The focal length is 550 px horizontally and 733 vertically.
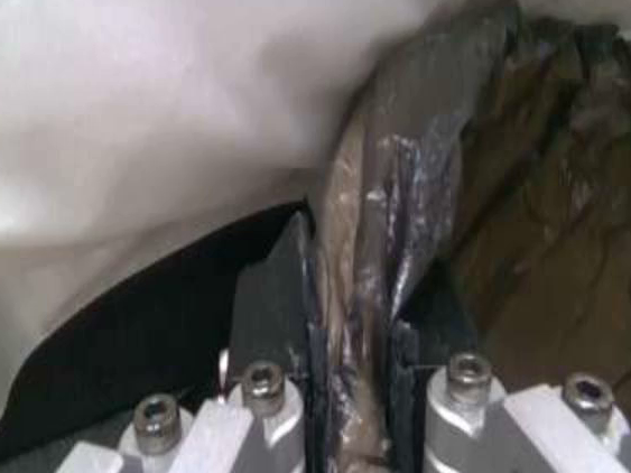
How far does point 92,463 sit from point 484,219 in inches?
6.08

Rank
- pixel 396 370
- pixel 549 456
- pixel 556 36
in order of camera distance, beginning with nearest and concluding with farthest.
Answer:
pixel 549 456
pixel 396 370
pixel 556 36

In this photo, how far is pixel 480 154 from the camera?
0.19m

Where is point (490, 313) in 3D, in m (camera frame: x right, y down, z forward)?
(0.069, 0.023, 0.220)

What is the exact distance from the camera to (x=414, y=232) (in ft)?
0.38

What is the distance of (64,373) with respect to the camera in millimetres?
205

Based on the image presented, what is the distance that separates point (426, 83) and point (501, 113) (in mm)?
68

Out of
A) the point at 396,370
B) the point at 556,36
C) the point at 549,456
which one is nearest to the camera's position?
the point at 549,456

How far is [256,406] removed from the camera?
9.7 centimetres

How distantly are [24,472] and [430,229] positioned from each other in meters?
0.20

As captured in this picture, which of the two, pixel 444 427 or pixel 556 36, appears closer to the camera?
pixel 444 427

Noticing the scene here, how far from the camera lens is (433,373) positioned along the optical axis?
0.340ft

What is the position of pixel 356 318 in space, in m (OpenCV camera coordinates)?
(0.008, 0.013, 0.114)

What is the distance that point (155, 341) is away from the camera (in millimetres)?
212

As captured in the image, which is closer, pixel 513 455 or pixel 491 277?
pixel 513 455

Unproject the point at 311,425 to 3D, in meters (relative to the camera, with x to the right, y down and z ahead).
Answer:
(-0.001, 0.028, 0.107)

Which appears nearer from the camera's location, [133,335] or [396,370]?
[396,370]

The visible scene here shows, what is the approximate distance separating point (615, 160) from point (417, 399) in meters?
0.12

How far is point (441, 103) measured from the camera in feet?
0.40

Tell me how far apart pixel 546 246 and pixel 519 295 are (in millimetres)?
19

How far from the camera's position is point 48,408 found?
21.2cm

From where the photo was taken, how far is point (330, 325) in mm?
116
